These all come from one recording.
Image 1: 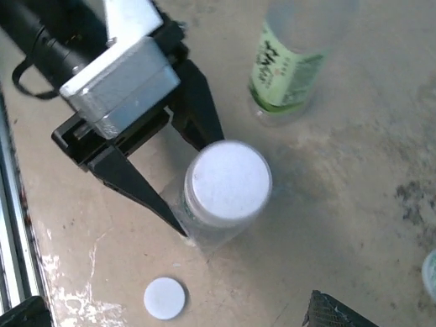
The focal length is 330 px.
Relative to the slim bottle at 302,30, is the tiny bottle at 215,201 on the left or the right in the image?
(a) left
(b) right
a

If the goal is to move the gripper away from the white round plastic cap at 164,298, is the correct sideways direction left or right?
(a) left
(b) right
b

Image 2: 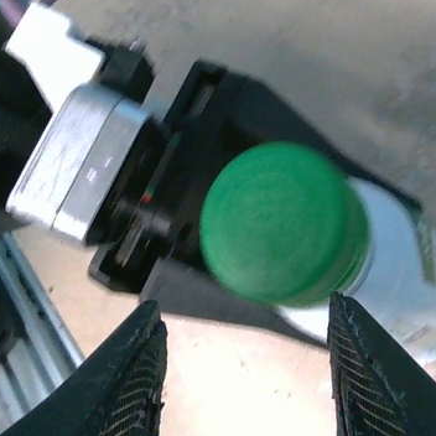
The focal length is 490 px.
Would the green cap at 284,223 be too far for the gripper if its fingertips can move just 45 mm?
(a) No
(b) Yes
a

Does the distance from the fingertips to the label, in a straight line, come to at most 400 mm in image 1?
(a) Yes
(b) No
a

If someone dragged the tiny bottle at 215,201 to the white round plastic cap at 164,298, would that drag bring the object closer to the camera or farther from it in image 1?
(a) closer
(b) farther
b

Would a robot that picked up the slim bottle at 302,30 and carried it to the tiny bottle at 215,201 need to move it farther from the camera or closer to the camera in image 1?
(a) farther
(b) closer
b

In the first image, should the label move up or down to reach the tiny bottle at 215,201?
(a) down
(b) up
a

